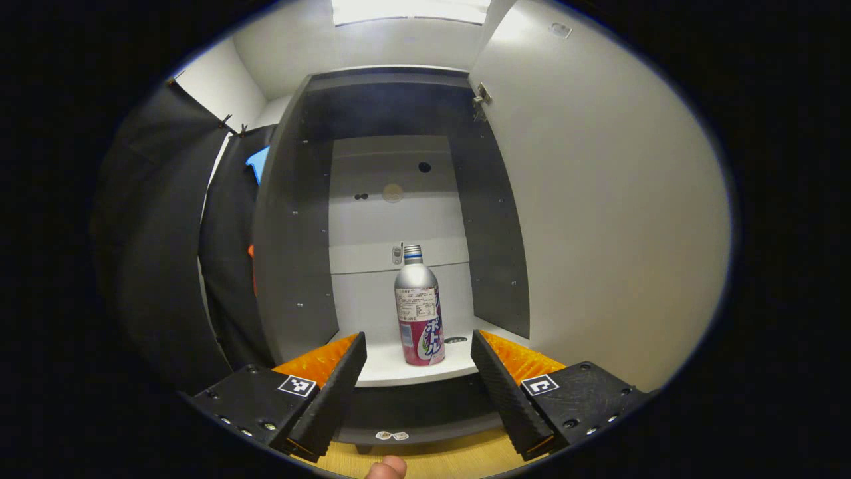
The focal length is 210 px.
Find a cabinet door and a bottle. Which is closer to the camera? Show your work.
Cabinet door: pixel (598, 219), depth ~ 14.6 cm
Bottle: pixel (418, 309), depth ~ 25.5 cm
Depths: 14.6 < 25.5
Closer to the camera: cabinet door
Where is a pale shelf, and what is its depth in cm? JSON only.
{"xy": [392, 369], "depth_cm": 24.5}
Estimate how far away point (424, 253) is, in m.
0.509
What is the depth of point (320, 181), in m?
0.422
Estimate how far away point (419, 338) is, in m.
0.254
